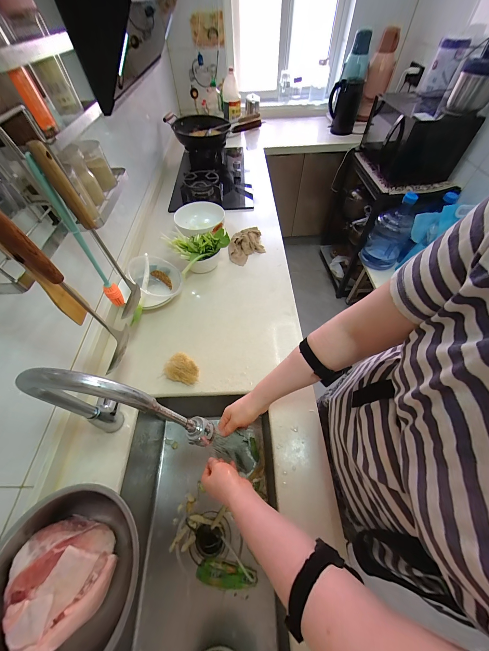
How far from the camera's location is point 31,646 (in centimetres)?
33.7

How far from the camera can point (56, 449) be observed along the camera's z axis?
1.623ft

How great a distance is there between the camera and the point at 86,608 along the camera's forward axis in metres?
0.360

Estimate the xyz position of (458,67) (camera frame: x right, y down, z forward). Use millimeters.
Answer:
(952, -1150, 1030)

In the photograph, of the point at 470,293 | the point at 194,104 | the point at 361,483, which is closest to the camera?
the point at 470,293

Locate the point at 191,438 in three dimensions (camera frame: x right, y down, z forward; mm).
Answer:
(-101, 215, 439)

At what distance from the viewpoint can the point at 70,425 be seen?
525 millimetres

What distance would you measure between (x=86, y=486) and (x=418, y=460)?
0.528m

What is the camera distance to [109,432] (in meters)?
0.546

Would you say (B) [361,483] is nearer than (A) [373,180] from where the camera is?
Yes

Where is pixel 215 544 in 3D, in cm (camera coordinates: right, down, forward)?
(-7.8, 59.4, 62.5)

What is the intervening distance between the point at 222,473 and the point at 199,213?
0.931 meters

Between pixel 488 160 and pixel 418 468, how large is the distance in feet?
4.964

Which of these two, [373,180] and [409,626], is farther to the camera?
[373,180]

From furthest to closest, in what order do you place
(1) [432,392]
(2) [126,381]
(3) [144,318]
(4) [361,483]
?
(3) [144,318] → (2) [126,381] → (4) [361,483] → (1) [432,392]

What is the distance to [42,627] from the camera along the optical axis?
1.131 feet

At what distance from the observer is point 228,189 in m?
1.357

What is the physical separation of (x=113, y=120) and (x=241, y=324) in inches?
46.35

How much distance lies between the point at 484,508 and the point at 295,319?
57.8 cm

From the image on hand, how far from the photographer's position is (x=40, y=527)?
1.414 feet

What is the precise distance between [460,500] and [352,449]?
0.186 m

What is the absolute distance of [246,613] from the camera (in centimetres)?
53.7

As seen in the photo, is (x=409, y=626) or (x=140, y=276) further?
(x=140, y=276)
